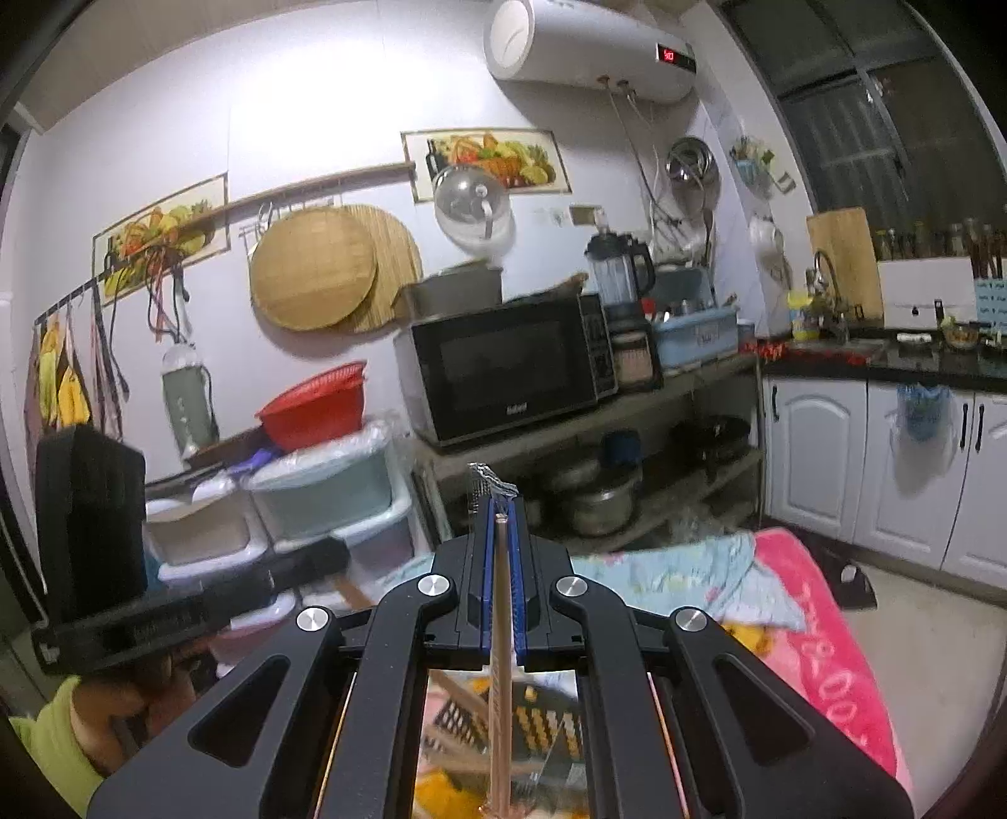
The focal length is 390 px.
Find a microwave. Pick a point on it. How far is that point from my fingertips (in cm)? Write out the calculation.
Where the fingertips would meet: at (503, 520), depth: about 12.9 cm
Microwave: at (480, 373), depth: about 80.5 cm
Forward = object depth - fingertip depth = 80.5 - 12.9 = 67.6 cm
Right of the fingertips: about -4.2 cm
Down from the fingertips: about -11.9 cm
Total distance = sqrt(forward^2 + right^2 + down^2) = sqrt(67.6^2 + (-4.2)^2 + (-11.9)^2) = 68.8 cm
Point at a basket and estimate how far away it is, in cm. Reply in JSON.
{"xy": [323, 407], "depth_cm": 74.1}
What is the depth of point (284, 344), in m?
0.972
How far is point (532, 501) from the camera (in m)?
1.086
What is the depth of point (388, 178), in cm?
102.0
